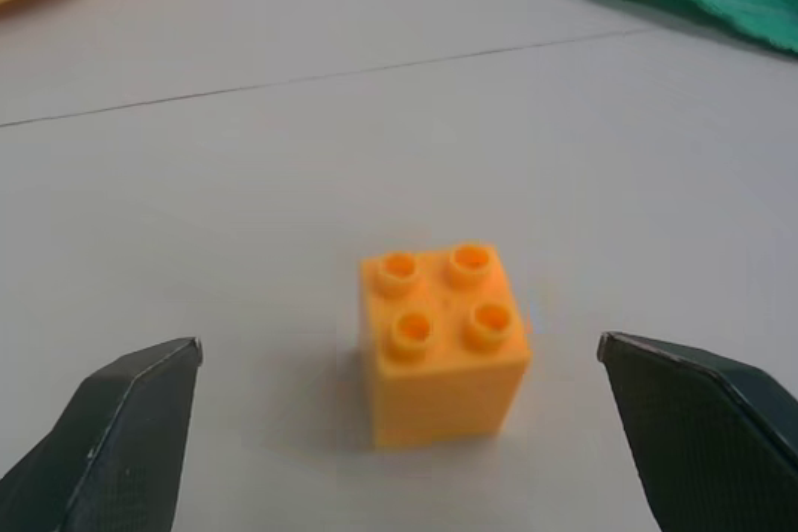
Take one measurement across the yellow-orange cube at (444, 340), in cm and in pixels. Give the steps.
Actual size ≈ 4.3 cm
Edge pixels: (431, 252), (458, 436)
Size in the image = √((458 − 431)² + (436 − 252)²) = 186 px
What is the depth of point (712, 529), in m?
0.07
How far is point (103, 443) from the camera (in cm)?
6.3
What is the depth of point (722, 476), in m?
0.07
